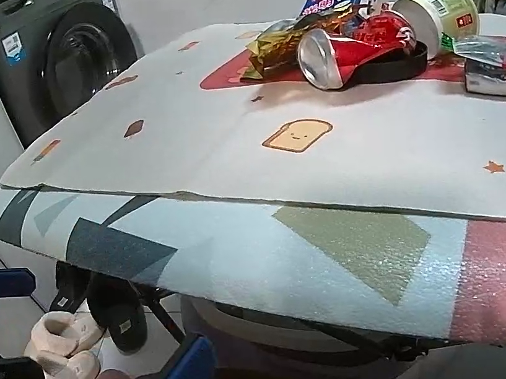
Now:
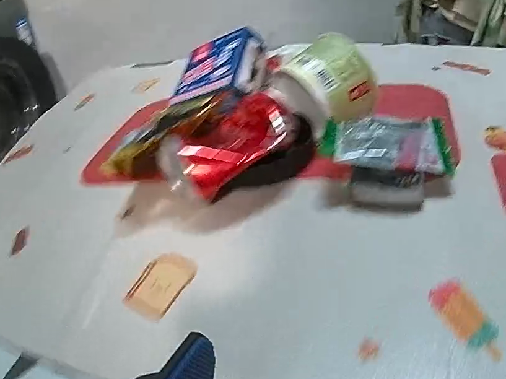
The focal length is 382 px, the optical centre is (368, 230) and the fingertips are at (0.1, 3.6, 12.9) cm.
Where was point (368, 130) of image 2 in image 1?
[476, 41]
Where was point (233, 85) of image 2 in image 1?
[356, 12]
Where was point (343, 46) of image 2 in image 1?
out of view
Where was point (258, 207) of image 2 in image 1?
[384, 92]
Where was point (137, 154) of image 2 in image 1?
[276, 47]
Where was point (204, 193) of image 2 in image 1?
[341, 74]
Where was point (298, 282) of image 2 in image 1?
[427, 131]
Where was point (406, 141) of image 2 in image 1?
out of view
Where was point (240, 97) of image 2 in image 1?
[363, 21]
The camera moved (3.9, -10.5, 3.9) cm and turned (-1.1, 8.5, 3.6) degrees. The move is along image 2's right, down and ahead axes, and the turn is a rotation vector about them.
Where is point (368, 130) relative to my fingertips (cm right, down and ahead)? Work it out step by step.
Same point in image 1: (476, 41)
Lens distortion: too large to triangulate
Depth ≈ 27.0 cm
Right of the camera = (x - centre x) × depth / focal length = (368 - 368) × 27.0 / 382 = 0.0 cm
Down from the camera = (y - centre y) × depth / focal length = (130 - 230) × 27.0 / 382 = -7.1 cm
Offset = (right, down, depth) - fingertips = (0.0, -7.1, 27.0) - (0.1, 3.6, 12.9) = (-0.1, -10.7, 14.1) cm
If I closed now, would that point be between the fingertips? no
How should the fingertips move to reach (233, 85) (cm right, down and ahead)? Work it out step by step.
Same point in image 1: (356, 12)
Lens distortion: too large to triangulate
Depth ≈ 30.1 cm
Right of the camera ≈ -11.7 cm
Down from the camera ≈ -12.6 cm
Offset = (right, down, depth) - fingertips = (-11.7, -12.6, 30.1) - (0.1, 3.6, 12.9) = (-11.8, -16.2, 17.2) cm
If I closed now, would that point be between the fingertips? no
